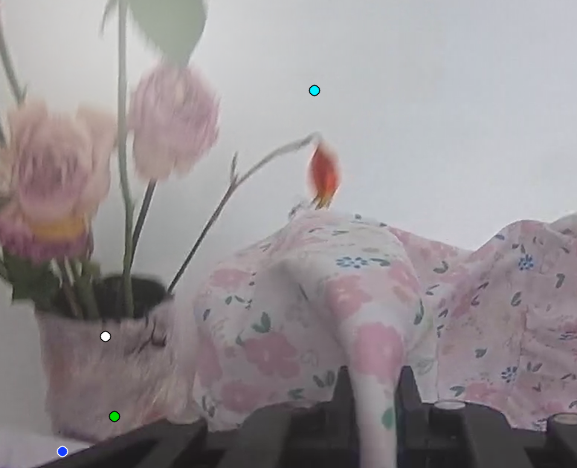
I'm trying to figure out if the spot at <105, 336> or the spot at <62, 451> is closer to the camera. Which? the spot at <62, 451>
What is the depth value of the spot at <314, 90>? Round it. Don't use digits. forty-nine centimetres
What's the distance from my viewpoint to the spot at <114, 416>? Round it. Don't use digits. forty-two centimetres
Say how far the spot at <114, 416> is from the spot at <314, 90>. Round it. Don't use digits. thirty-three centimetres
